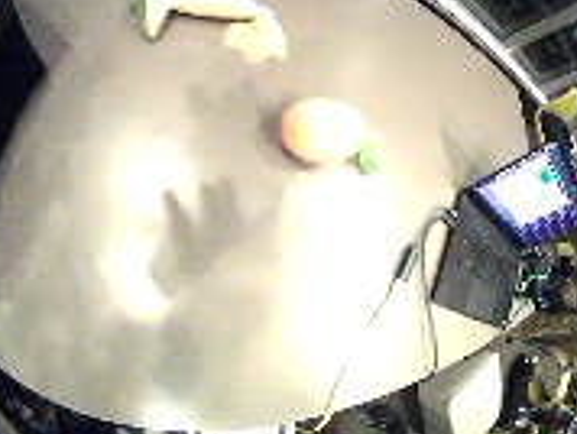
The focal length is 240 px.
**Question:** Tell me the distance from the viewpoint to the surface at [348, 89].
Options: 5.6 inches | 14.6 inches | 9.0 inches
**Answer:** 14.6 inches

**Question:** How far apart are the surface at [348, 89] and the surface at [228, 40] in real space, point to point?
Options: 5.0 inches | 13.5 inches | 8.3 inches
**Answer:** 8.3 inches

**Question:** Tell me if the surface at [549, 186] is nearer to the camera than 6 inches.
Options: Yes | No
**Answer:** No

